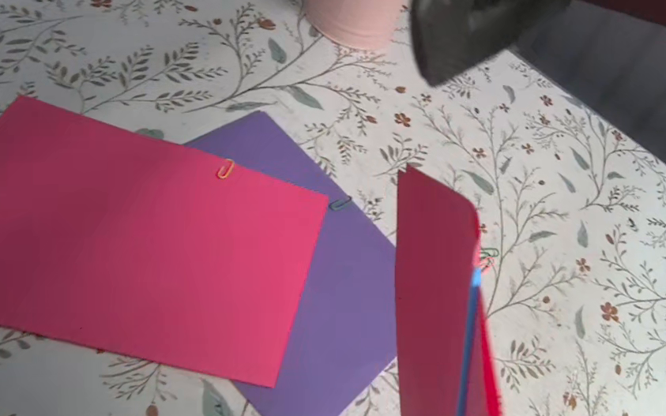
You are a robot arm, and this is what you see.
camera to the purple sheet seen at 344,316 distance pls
370 millimetres from the camera.
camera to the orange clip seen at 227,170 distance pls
421 millimetres from the camera.
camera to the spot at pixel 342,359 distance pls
353 millimetres from the camera.
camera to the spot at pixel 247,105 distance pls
465 millimetres from the camera.
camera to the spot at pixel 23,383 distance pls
316 millimetres from the camera.
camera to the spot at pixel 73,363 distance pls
325 millimetres from the camera.
